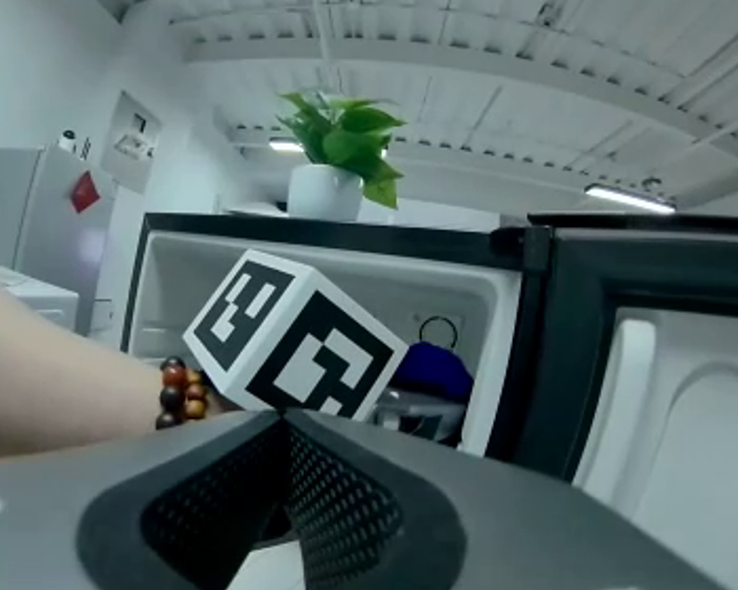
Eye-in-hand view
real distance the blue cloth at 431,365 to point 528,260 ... 5.6 inches
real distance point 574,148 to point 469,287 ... 148.5 inches
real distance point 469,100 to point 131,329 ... 119.7 inches
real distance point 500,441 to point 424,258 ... 4.5 inches
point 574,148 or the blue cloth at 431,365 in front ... The blue cloth at 431,365
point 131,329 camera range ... 12.5 inches
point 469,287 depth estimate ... 8.1 inches
